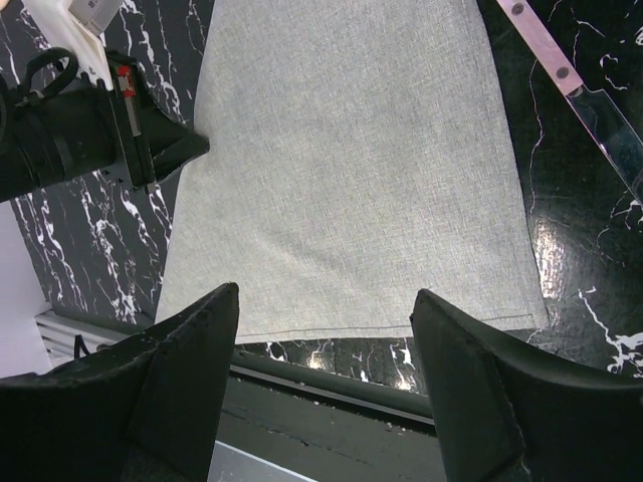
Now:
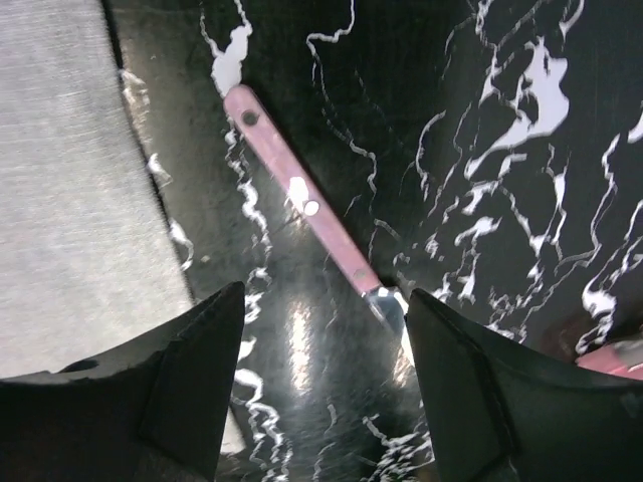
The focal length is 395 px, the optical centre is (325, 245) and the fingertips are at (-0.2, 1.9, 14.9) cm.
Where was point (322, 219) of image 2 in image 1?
[525, 18]
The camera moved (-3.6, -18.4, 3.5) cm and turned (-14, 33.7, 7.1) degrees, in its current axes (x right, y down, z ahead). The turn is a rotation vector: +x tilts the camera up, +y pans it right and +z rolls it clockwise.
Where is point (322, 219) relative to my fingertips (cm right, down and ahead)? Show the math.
Same point in image 1: (525, 18)
Lens distortion: small
Without the rotation = (525, 18) rotated by (14, -33.7, -7.1) degrees = (252, -114)
Disparity in y = -114 − 219 = -333 px
Pixels from centre = -114 − 245 = -359 px
Depth = (focal length × move down − pixels from centre × move ahead) / disparity = (395 × (-18.4) − (-359) × 3.5) / (-333) = (-7268 − (-1256.5)) / (-333) = -6011.5 / (-333) = 18.1 cm
Right of the camera = (x − centre x) × depth / focal length = (322 − 325) × 18.1 / 395 = -0.1 cm
Down from the camera = (y − centre y) × depth / focal length = (219 − 245) × 18.1 / 395 = -1.2 cm
From the fingertips = (right, down, depth) − fingertips = (-0.1, -1.2, 18.1) − (-0.2, 1.9, 14.9) = (0.1, -3.1, 3.2) cm
Would closing now pinch that exact spot? no
